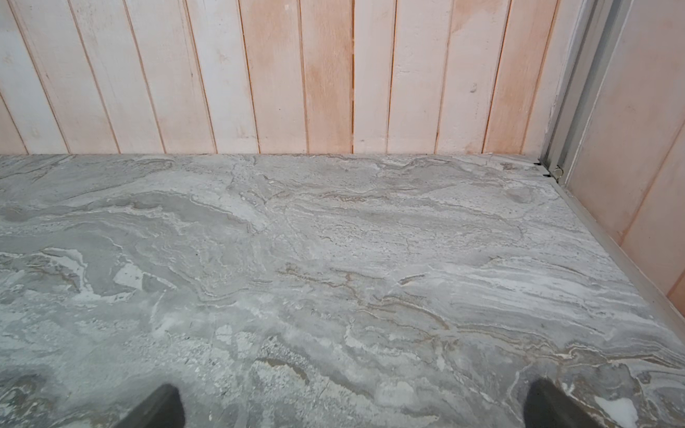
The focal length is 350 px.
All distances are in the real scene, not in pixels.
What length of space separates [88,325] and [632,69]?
0.55 m

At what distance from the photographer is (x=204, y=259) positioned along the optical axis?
315 mm

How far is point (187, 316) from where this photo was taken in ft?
0.88

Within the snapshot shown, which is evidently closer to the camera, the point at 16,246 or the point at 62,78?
the point at 16,246

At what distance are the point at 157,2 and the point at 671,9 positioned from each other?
0.55 m

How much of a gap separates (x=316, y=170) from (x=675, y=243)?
36.7 centimetres

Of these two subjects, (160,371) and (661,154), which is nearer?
(160,371)

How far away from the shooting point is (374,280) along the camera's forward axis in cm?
28.8

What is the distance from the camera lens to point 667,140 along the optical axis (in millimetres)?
321

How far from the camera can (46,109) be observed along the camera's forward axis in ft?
1.63

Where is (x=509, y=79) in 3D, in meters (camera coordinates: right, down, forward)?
(0.216, -0.163, 0.441)

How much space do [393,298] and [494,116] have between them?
31.4 cm

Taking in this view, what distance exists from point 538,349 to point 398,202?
7.31 inches

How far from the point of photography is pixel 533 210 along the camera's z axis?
358mm

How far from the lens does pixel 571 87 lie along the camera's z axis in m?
0.42

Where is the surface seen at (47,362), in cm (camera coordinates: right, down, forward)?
(-19.7, 9.3, 24.1)

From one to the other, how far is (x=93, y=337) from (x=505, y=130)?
496mm

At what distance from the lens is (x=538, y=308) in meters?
0.26

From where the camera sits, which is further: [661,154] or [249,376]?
[661,154]

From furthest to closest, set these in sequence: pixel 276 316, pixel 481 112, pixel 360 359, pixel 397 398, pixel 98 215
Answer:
1. pixel 481 112
2. pixel 98 215
3. pixel 276 316
4. pixel 360 359
5. pixel 397 398

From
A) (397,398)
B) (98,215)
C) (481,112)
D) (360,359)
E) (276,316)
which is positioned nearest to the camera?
(397,398)

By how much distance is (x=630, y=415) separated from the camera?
20.2 cm

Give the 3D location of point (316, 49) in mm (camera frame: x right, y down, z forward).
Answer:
(-33, -195, 437)
